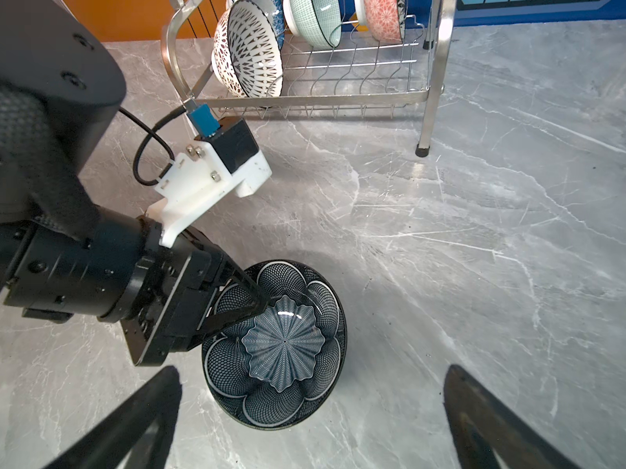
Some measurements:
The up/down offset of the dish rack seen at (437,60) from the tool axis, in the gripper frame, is 11cm up.
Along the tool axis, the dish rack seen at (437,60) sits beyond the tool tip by 23cm.
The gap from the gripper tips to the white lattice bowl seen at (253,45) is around 41cm.
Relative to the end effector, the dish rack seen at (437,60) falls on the right.
